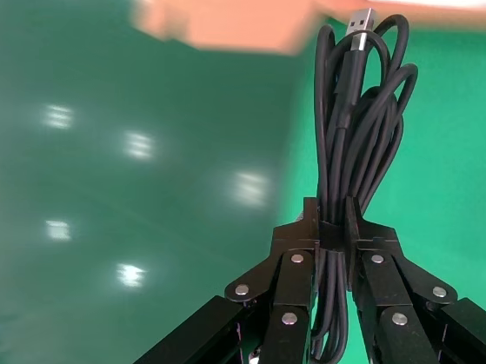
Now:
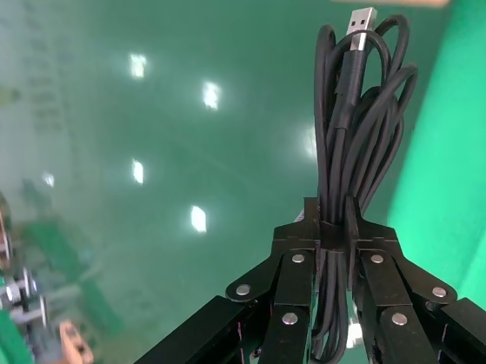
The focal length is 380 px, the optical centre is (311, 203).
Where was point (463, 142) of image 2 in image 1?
hidden
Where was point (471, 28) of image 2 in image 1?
hidden
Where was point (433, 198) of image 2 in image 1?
hidden
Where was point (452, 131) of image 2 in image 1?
hidden
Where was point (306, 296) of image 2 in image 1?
on the gripper
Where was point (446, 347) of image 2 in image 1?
on the gripper
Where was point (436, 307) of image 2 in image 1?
on the gripper
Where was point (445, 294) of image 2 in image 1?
on the gripper
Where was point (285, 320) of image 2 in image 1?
on the gripper
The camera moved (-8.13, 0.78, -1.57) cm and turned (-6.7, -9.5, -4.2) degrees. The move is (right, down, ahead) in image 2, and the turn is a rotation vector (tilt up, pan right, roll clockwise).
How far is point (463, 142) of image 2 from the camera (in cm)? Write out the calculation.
In image 1: hidden, so can't triangulate
Estimated depth ~ 42.0 cm
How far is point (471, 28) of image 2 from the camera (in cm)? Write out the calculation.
In image 1: hidden, so can't triangulate
Estimated depth ~ 38.8 cm
